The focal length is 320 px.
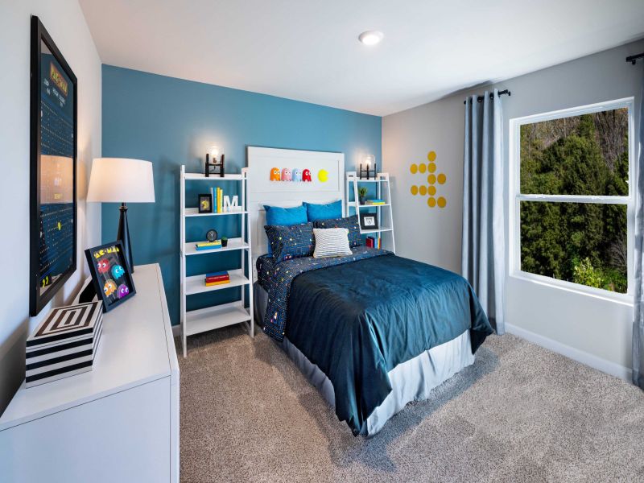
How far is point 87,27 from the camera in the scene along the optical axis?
2143mm

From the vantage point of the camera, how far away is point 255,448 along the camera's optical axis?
1.80 m

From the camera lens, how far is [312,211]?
3789mm

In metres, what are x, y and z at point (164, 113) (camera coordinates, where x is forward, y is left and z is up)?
(3.04, 1.51, 1.22)

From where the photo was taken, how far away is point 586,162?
9.11 feet

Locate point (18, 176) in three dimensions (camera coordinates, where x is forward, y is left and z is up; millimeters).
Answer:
(1000, 960, 205)

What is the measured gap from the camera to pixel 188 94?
3.13 metres

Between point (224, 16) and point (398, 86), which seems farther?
point (398, 86)

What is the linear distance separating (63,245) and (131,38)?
174 centimetres

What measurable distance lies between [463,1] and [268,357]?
9.55 feet

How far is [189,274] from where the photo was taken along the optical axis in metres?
3.24

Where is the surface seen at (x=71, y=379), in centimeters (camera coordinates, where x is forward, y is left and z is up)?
(96, 76, -42)

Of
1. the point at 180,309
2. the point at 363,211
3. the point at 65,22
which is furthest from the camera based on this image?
the point at 363,211

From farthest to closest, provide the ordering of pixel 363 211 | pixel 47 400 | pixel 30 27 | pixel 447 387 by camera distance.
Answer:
pixel 363 211 > pixel 447 387 > pixel 30 27 > pixel 47 400

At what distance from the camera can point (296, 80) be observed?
10.3 feet

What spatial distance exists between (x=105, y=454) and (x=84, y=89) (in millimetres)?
2182

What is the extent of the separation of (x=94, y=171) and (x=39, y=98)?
93 cm

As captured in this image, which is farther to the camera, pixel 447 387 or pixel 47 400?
pixel 447 387

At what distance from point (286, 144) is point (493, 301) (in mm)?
2864

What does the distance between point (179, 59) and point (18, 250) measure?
7.41 feet

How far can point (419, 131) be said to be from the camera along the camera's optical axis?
4062mm

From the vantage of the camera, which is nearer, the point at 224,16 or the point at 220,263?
the point at 224,16

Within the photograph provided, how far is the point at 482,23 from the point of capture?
2.11 meters
